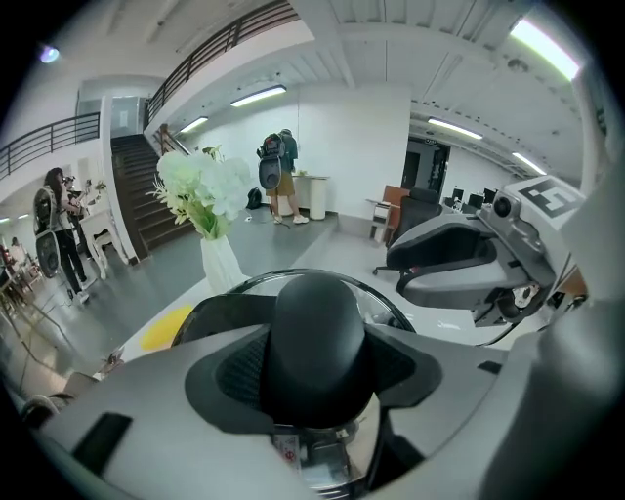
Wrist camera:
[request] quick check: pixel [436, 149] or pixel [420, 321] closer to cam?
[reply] It's pixel [420, 321].
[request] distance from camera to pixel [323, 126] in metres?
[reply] Roughly 2.20 m from the viewpoint.
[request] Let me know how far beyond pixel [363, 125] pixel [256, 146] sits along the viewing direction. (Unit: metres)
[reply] Just about 0.75 m.
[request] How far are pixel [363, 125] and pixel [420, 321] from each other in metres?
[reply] Roughly 2.96 m in a straight line.
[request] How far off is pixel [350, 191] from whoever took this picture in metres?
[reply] 2.59 m from the camera.
